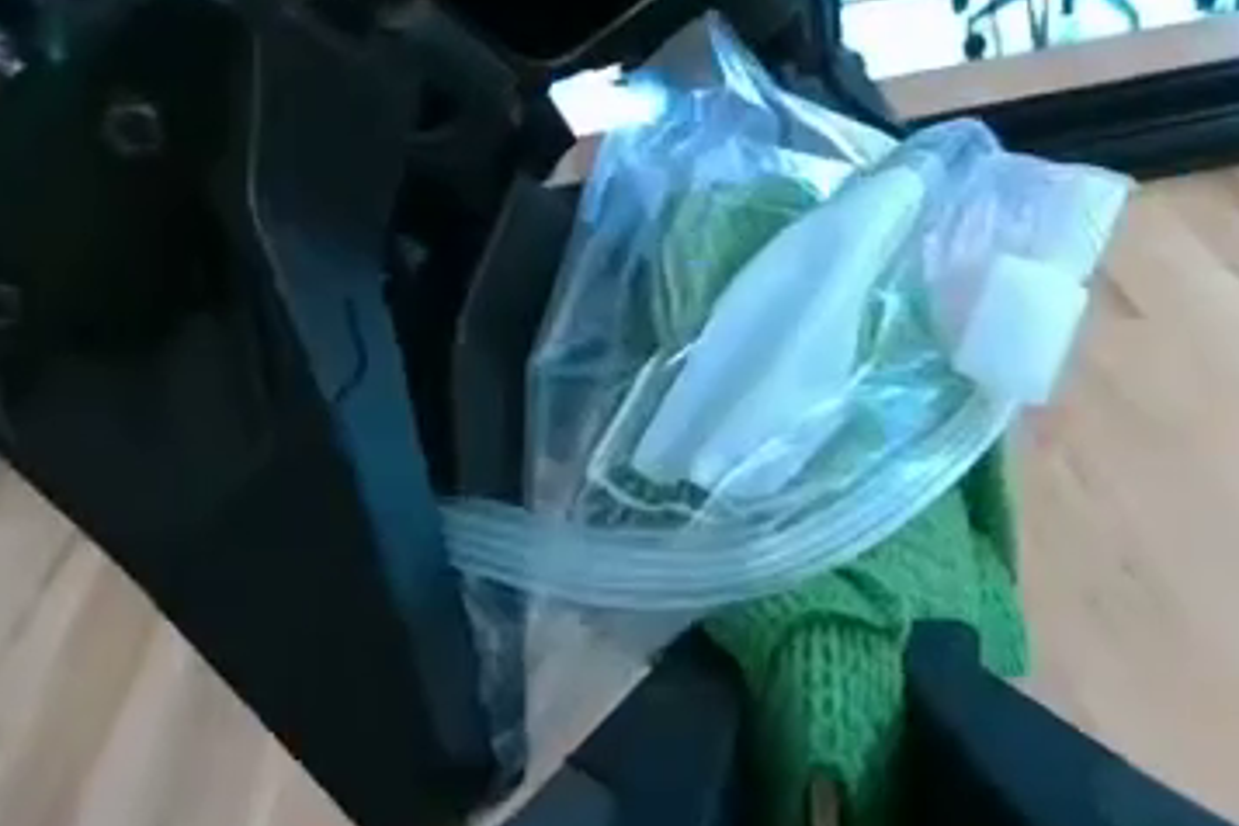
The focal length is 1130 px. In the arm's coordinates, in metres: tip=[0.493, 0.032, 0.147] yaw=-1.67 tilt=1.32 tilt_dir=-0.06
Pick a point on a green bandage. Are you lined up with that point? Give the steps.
Green bandage: pixel (883, 661)
Going straight down, the gripper lands at: (817, 664)
Offset right in the picture: about 0.006 m
Offset up in the picture: about -0.012 m
Picture right, in the arm's axes = (cos(yaw), sin(yaw)) = (cos(-1.67), sin(-1.67)) = (-0.099, -0.995)
Picture up, in the arm's axes = (-sin(yaw), cos(yaw)) = (0.995, -0.099)
Move = offset right * picture right + offset up * picture up = 0.006 * (-0.099, -0.995) + (-0.012) * (0.995, -0.099) = (-0.013, -0.005) m
Target = tip + move = (0.493, 0.032) + (-0.013, -0.005) = (0.480, 0.027) m
Length of the move = sqrt((-0.013)^2 + (-0.005)^2) = 0.014 m
Lined up (within 0.02 m)? 0.014 < 0.02, so yes
